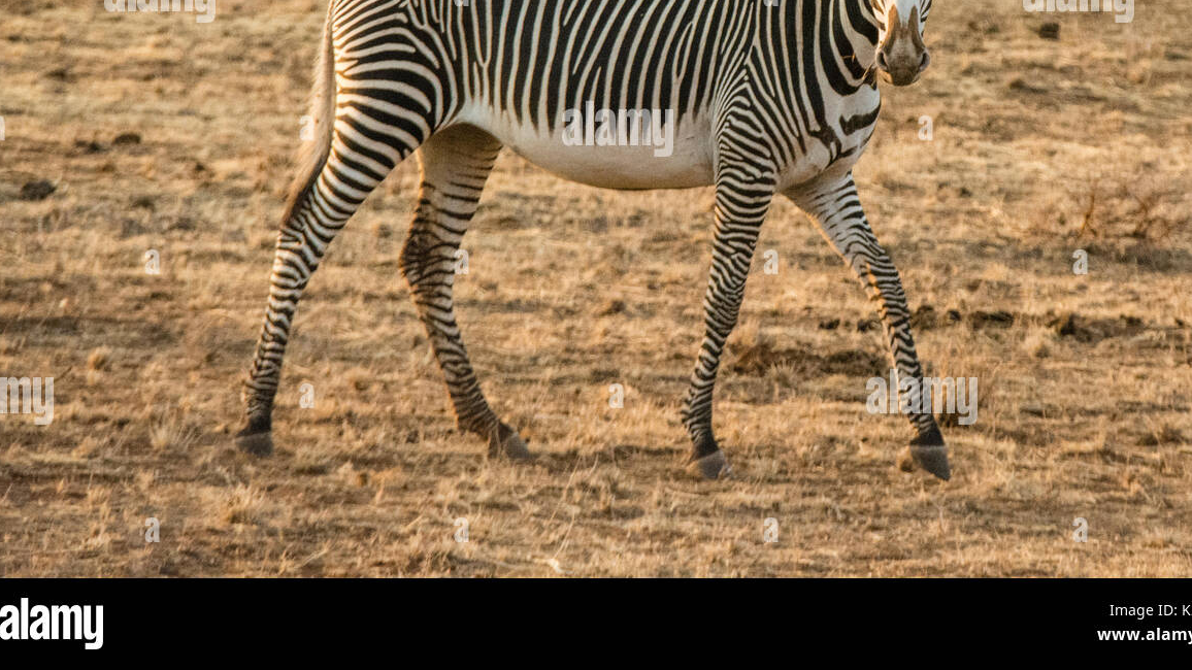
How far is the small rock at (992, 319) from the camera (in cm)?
839.1
